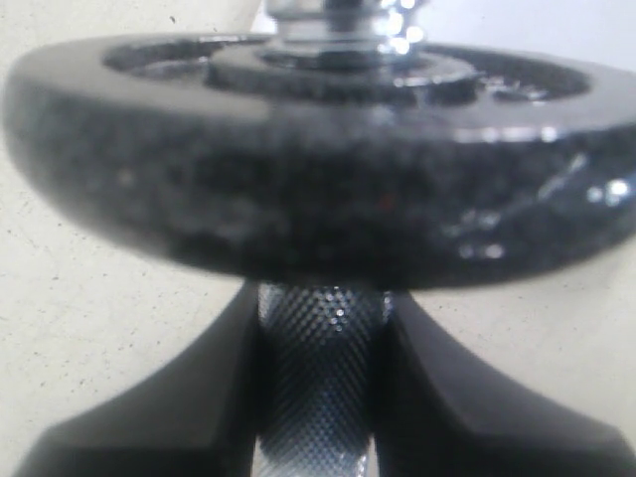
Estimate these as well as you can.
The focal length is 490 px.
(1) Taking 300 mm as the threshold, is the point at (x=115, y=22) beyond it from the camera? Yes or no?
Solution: no
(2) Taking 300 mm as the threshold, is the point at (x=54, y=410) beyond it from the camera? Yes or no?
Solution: no
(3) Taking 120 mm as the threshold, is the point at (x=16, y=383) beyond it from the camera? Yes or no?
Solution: yes
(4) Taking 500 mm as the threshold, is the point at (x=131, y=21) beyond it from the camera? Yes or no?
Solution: no
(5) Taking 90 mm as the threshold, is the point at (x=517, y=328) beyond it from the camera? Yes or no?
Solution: yes
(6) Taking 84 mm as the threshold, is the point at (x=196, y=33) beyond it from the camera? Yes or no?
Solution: yes
